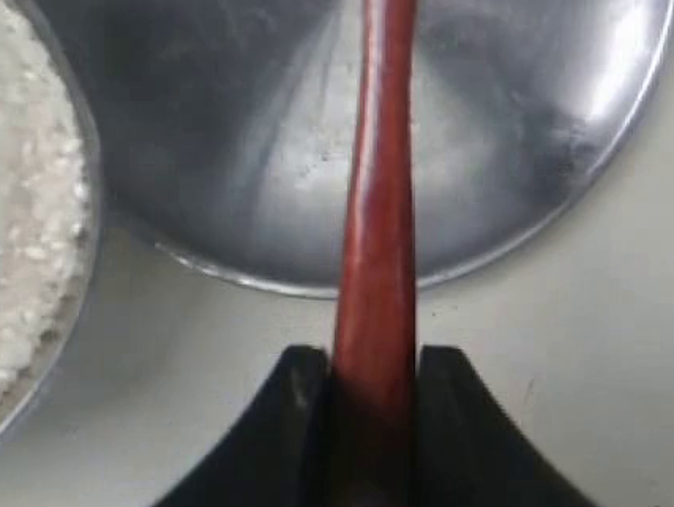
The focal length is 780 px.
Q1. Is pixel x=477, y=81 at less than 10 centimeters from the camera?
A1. No

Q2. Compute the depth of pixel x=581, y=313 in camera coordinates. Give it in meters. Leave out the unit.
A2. 0.273

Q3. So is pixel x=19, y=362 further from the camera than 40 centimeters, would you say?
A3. No

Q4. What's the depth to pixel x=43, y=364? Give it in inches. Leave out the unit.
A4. 6.5

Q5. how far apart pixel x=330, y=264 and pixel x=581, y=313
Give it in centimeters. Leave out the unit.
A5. 9.9

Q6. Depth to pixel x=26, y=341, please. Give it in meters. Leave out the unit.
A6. 0.169

